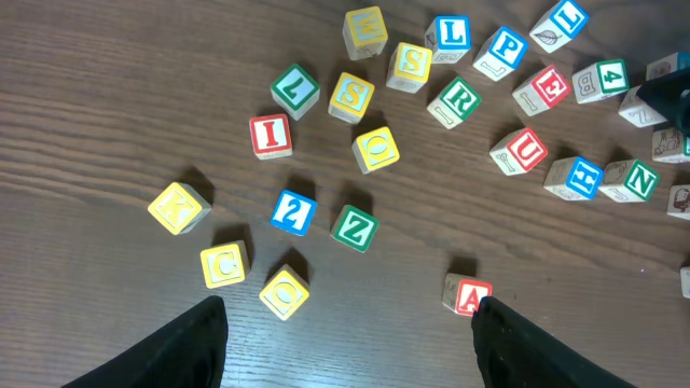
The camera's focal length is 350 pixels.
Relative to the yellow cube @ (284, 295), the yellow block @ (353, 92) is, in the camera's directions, 5.5 cm right, 16.4 cm up and 1.2 cm forward.
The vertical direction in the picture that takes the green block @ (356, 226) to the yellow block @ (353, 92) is up.
